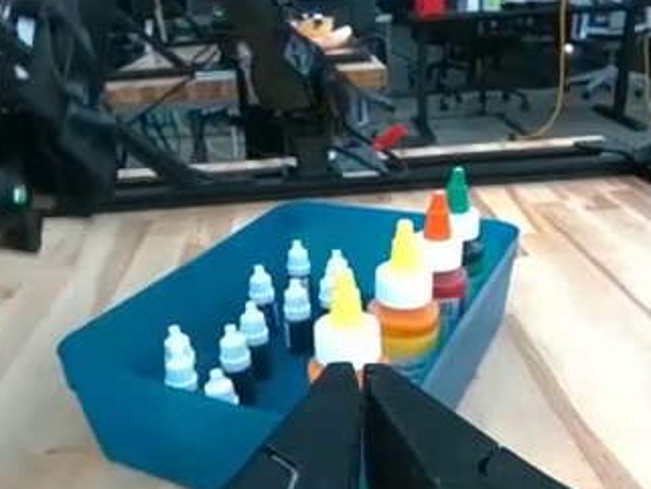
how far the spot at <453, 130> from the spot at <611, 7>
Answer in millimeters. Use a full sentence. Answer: The Euclidean distance from the spot at <453, 130> to the spot at <611, 7> measures 1086 mm.
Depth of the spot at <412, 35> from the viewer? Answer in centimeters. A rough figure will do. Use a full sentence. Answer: The z-distance from the camera to the spot at <412, 35> is 340 cm.
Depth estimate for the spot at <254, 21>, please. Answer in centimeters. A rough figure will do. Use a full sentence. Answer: Measured from the camera, the spot at <254, 21> is 63 cm away.
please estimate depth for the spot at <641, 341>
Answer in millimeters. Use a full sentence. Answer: The spot at <641, 341> is at a depth of 425 mm.
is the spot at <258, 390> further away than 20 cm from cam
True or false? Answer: true
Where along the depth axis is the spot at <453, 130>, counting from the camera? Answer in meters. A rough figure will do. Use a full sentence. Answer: The camera is separated from the spot at <453, 130> by 3.43 m.
